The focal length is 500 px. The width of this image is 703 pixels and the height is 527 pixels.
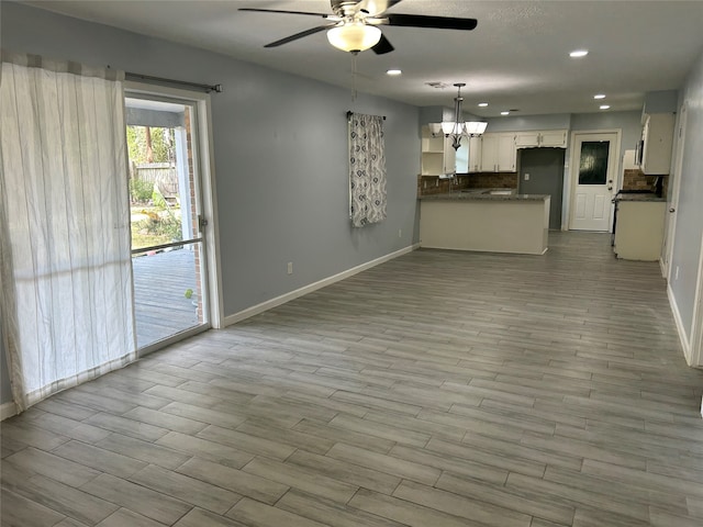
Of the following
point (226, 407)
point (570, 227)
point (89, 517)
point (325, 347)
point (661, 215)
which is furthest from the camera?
point (570, 227)

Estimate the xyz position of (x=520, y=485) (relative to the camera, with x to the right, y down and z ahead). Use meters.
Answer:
(0.77, 1.01, 2.28)

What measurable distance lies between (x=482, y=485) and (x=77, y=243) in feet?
9.32

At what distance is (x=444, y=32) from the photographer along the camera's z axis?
3596 millimetres

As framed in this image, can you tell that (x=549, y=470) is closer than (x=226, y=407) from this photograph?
Yes

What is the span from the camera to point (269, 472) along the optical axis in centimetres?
240

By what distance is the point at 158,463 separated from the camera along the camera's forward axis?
97.7 inches

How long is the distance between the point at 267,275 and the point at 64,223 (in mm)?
2237

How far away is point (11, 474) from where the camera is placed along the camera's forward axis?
2.41 meters

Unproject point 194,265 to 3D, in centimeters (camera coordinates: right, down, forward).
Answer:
(-139, 1, 446)

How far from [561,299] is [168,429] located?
423 centimetres

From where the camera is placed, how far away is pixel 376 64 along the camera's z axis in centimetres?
475

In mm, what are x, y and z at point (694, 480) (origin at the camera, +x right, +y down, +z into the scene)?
(1575, 995, 2295)

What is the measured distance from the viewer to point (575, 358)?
12.4ft

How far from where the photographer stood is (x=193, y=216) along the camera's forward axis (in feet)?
14.3

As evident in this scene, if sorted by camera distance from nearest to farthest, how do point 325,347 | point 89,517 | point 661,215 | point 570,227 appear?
point 89,517 → point 325,347 → point 661,215 → point 570,227

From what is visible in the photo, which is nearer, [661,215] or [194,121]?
[194,121]

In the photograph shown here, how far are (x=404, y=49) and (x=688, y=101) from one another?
10.8 feet

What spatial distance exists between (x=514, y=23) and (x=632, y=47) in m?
1.44

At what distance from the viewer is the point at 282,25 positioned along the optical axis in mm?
3420

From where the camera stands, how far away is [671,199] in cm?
643

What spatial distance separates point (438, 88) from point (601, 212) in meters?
5.95
